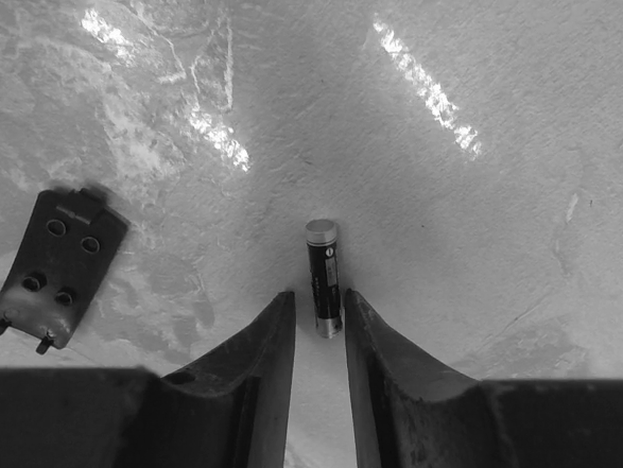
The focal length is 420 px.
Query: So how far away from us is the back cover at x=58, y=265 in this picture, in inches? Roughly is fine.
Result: 6 inches
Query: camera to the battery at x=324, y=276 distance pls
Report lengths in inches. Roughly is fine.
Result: 5 inches
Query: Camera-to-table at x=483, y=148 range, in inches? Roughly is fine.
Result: 5 inches
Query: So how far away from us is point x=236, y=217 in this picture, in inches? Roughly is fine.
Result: 5 inches
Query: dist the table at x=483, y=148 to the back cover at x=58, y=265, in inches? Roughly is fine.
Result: 6 inches
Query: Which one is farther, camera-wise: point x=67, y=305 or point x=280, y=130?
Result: point x=67, y=305
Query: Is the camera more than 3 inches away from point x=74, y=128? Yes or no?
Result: yes
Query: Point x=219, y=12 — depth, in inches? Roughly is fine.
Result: 4 inches
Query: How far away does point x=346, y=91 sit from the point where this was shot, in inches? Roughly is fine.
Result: 5 inches
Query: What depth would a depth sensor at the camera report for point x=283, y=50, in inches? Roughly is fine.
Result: 4 inches
